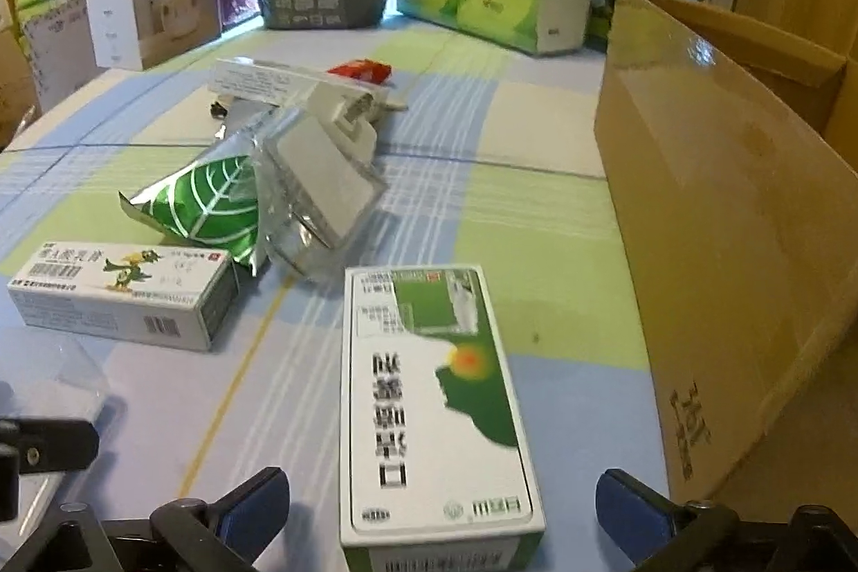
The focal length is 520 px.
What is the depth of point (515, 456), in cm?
14.6
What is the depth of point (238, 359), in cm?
20.4
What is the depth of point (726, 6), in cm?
45.8
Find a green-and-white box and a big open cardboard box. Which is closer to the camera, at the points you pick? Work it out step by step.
Green-and-white box: pixel (436, 397), depth: about 15.9 cm
Big open cardboard box: pixel (755, 253), depth: about 12.6 cm
Compare the depths: 12.6 < 15.9
Closer: big open cardboard box
